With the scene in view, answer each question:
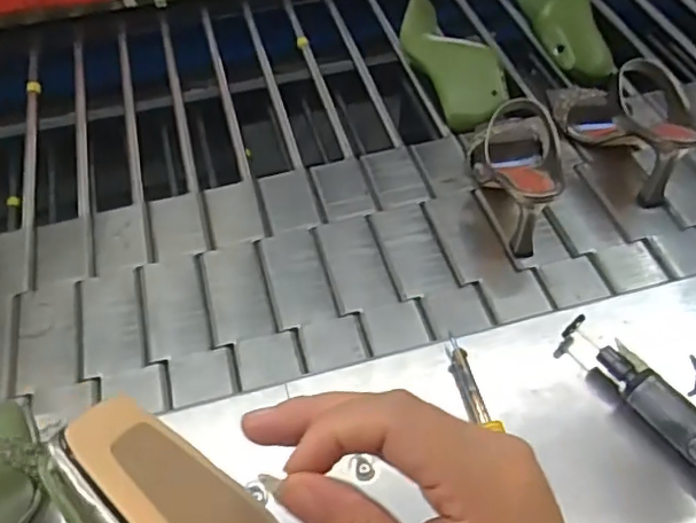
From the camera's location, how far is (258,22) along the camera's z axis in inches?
41.30

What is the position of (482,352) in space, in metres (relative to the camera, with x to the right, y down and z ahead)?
(0.116, 0.079, 0.556)

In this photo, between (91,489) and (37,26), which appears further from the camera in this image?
(37,26)

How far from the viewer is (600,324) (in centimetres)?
58.4

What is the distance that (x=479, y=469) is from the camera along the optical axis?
0.189 m

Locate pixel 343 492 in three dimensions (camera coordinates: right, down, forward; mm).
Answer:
(-1, 72, 197)

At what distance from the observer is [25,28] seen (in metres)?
1.061

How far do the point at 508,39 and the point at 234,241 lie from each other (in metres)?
0.619

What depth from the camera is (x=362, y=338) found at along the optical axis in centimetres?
63.1

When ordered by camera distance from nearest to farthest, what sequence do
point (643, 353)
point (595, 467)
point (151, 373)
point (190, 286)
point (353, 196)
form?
point (595, 467) → point (643, 353) → point (151, 373) → point (190, 286) → point (353, 196)

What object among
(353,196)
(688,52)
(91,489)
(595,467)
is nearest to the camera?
(91,489)

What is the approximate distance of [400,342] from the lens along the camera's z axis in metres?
0.628

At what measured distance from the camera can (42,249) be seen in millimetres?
737

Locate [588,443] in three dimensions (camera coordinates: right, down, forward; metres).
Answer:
(0.194, 0.146, 0.514)

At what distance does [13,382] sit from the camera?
62.3cm

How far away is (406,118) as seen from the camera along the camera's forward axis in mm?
1352

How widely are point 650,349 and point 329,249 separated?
0.334 meters

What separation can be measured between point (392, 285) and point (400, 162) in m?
0.196

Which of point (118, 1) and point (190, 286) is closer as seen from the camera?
point (190, 286)

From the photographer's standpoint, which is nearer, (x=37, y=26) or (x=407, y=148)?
(x=407, y=148)

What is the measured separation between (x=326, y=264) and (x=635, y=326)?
31.1cm

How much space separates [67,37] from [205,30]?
8.43 inches

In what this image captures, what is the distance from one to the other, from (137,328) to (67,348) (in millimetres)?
70
